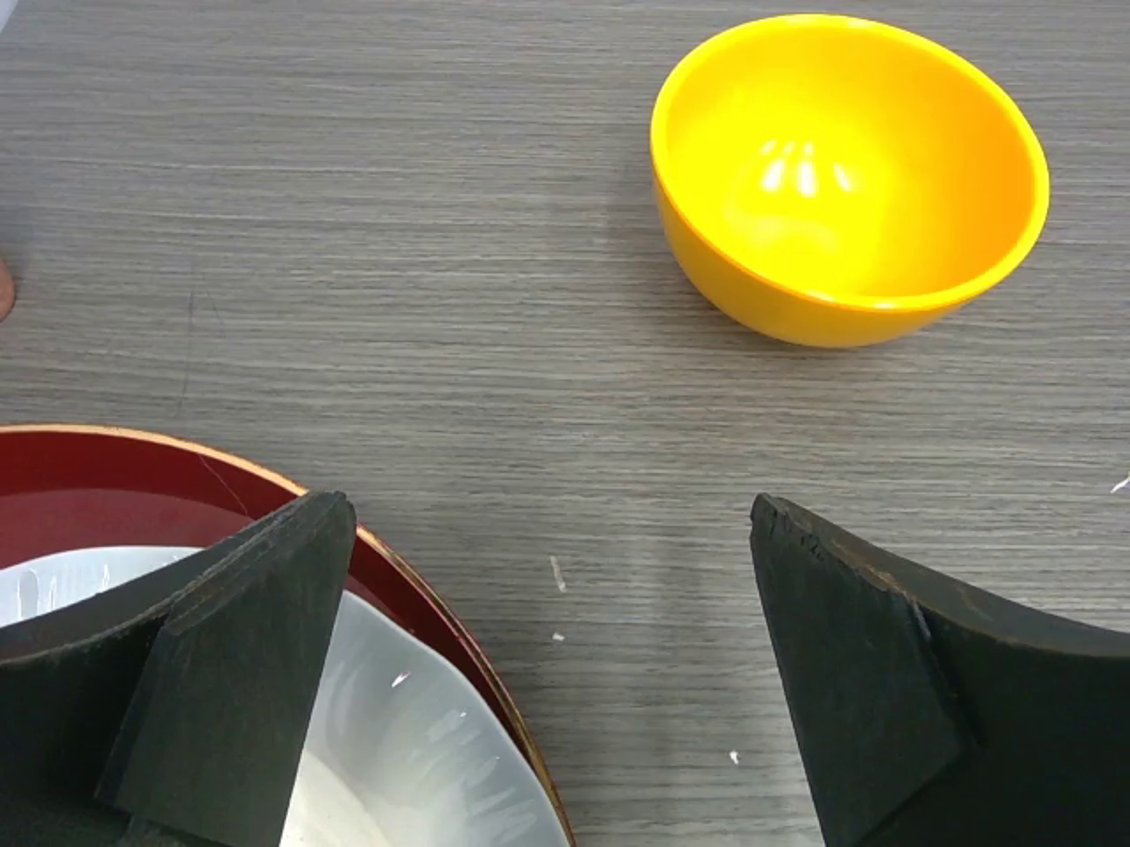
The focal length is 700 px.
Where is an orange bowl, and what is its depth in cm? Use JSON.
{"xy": [853, 180], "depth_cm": 23.5}
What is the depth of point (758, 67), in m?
0.22
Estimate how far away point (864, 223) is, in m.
0.23
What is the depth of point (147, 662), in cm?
7.6
